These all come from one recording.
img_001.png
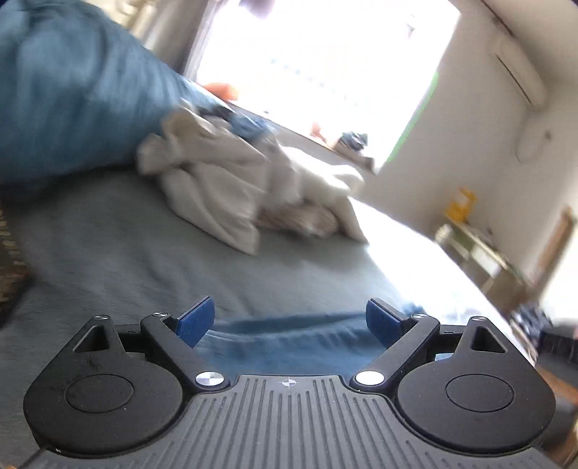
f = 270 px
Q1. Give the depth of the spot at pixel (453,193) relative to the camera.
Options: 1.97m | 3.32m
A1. 1.97m

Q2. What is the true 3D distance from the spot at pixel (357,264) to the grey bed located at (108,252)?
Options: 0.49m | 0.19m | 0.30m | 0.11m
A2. 0.49m

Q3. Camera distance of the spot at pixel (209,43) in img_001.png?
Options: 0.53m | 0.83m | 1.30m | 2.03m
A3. 1.30m

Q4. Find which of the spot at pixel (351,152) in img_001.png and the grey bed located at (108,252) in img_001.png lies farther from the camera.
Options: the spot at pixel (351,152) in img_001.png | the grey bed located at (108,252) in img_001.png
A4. the spot at pixel (351,152) in img_001.png

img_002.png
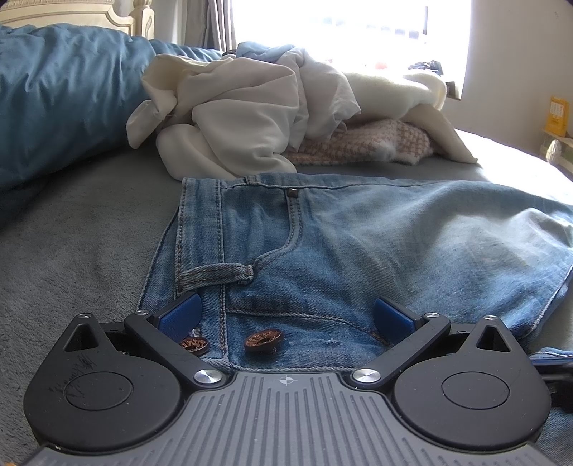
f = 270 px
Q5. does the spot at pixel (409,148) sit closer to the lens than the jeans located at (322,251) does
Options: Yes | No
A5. No

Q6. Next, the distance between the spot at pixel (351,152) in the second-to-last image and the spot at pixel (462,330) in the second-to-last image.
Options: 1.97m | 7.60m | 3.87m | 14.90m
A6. 1.97m

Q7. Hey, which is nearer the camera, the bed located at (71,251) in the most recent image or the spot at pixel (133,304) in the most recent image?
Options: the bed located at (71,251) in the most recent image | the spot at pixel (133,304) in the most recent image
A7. the spot at pixel (133,304) in the most recent image

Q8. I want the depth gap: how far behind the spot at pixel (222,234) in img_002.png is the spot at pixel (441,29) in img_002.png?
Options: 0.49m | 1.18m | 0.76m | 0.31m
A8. 1.18m

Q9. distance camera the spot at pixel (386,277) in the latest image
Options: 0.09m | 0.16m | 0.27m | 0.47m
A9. 0.16m

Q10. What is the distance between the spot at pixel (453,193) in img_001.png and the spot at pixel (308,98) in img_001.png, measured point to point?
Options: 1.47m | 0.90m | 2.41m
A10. 1.47m

